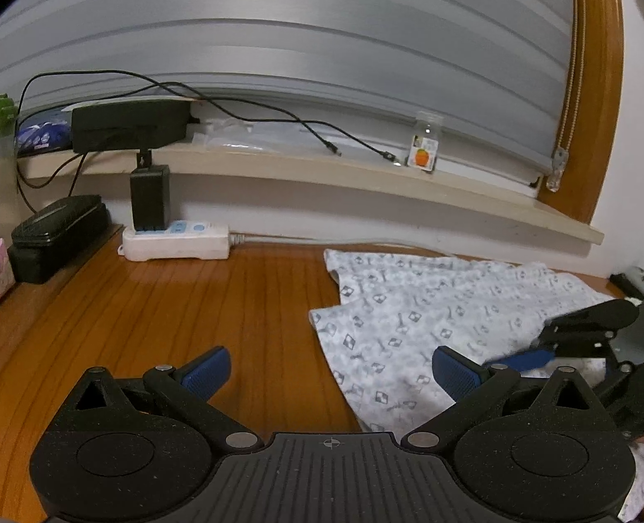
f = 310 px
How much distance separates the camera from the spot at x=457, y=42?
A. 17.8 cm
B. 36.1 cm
B. 36.1 cm

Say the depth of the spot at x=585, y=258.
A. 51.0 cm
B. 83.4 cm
A. 51.0 cm

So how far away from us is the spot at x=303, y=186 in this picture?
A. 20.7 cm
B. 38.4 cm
B. 38.4 cm

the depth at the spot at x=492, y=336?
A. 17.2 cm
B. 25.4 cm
B. 25.4 cm

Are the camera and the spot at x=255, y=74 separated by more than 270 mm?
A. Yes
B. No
A. Yes

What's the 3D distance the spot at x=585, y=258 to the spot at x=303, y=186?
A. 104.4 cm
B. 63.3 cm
B. 63.3 cm

